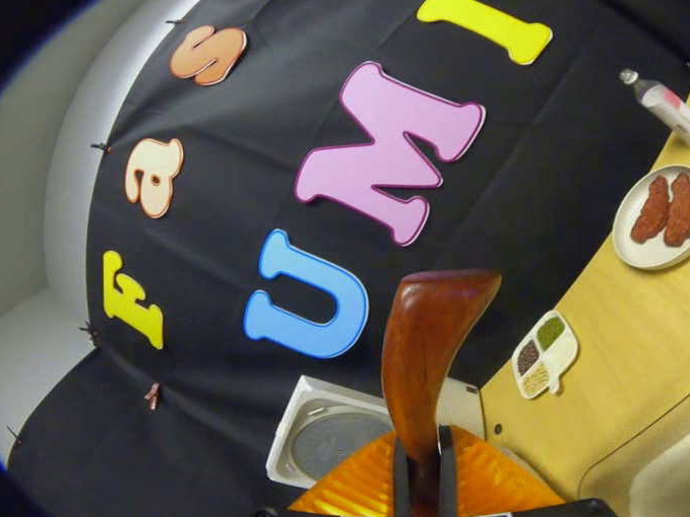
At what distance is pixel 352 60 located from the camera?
0.565 m

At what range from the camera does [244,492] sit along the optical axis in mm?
845

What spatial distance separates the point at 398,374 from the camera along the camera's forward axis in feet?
0.304

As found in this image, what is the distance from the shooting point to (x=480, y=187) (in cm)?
59.4

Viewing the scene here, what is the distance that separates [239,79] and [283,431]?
0.810m

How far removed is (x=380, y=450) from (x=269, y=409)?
89.6 centimetres

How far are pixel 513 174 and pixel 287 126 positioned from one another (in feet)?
1.609

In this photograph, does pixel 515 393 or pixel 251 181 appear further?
pixel 251 181

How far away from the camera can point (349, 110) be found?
1.989 feet

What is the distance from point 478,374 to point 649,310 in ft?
1.738

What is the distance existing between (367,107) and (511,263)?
48.6 cm

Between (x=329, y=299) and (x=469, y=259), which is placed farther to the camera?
(x=329, y=299)

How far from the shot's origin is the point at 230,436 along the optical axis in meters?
0.876

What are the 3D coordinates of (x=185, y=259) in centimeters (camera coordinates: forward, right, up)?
(81.9, -44.7, 0.6)

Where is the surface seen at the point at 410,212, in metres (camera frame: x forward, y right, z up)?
(0.650, 0.130, 0.107)

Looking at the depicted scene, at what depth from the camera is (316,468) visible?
393mm

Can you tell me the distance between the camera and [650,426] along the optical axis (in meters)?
0.193

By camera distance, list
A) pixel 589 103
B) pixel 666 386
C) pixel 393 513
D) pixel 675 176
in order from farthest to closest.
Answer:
pixel 589 103, pixel 675 176, pixel 666 386, pixel 393 513

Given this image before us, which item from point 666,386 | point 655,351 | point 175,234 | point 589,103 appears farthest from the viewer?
point 175,234

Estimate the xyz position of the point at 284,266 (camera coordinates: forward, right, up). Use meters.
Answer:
(0.757, -0.145, -0.020)

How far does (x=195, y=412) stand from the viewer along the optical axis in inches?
35.10

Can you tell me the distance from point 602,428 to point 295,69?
0.931 m

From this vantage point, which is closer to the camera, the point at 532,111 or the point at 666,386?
the point at 666,386
